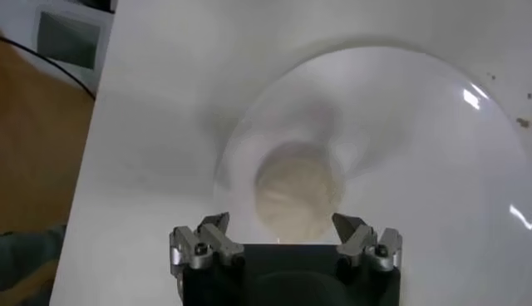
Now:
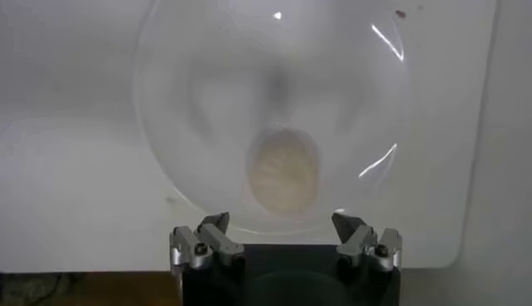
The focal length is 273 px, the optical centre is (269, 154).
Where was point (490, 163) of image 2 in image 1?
out of view
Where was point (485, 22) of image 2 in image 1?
out of view
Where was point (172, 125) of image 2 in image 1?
[246, 229]
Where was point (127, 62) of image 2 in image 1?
[210, 160]
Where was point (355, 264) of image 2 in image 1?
on the gripper
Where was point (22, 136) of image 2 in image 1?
[102, 226]
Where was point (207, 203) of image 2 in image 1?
out of view
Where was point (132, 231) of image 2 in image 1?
out of view
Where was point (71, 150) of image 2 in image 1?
[144, 244]
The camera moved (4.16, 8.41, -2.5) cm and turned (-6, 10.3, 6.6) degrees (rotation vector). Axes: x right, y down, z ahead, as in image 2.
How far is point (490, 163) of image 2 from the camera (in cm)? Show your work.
In image 1: out of view, so can't triangulate
Estimated depth ≈ 37.4 cm
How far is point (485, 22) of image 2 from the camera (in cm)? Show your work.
In image 1: out of view, so can't triangulate
Estimated depth ≈ 38.4 cm
